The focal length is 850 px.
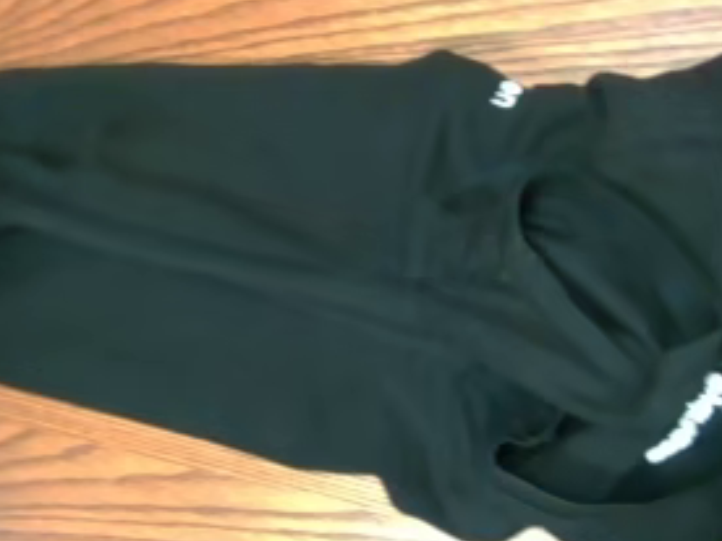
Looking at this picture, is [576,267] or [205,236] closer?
[576,267]

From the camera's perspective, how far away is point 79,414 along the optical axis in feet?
1.687

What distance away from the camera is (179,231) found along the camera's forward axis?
1.617ft

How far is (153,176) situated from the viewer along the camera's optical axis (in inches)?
19.94

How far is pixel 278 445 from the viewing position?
459 millimetres

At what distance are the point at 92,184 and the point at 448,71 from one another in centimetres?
22.1

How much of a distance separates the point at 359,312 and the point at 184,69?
7.38 inches

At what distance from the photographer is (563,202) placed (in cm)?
41.3

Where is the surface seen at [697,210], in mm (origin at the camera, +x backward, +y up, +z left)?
(-386, 27, -153)

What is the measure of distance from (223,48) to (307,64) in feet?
0.185

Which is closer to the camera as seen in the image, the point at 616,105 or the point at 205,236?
the point at 616,105

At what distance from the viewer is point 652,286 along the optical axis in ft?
1.262

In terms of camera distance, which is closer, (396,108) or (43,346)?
(396,108)

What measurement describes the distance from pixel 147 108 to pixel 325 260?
154 millimetres

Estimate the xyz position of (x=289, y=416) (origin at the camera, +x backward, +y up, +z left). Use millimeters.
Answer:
(-457, -80, 39)

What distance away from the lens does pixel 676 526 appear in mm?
362

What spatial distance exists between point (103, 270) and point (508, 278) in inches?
9.79

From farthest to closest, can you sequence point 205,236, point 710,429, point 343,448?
point 205,236, point 343,448, point 710,429

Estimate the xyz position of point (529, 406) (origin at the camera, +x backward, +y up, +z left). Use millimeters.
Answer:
(-396, -64, -79)

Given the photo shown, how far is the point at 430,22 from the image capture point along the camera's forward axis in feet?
1.529

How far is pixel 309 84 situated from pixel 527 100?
12.5cm

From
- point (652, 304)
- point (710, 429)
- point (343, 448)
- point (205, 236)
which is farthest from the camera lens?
point (205, 236)

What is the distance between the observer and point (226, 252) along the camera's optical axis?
1.572 feet
